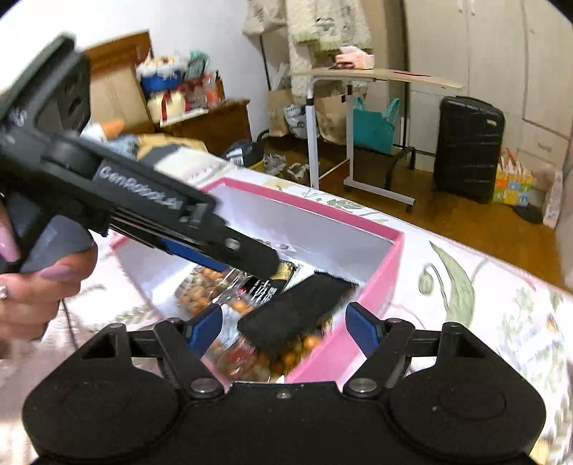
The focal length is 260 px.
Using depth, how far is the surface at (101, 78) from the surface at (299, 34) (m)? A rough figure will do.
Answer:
0.98 metres
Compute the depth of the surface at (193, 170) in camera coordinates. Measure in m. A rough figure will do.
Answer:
0.76 metres
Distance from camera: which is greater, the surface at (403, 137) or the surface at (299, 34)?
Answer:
The surface at (403, 137)
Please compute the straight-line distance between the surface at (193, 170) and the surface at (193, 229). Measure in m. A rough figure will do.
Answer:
0.72 metres
